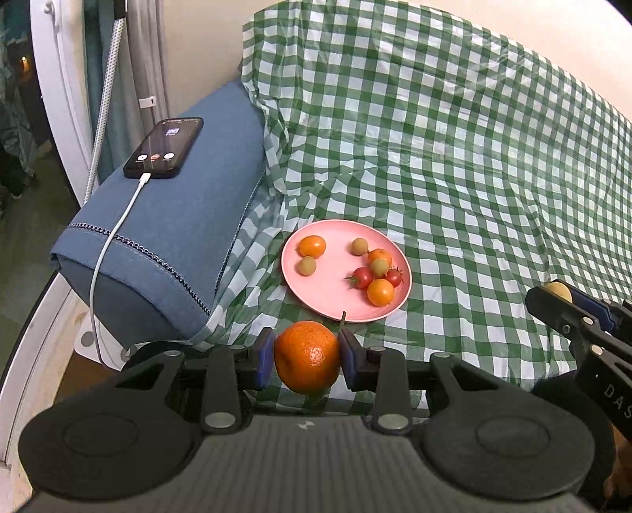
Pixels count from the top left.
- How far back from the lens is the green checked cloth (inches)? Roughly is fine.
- It's about 26 in away.
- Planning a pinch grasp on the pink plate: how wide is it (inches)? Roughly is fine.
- Best guess: 8 in.
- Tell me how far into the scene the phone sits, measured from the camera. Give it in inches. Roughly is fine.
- It's 13 in away.
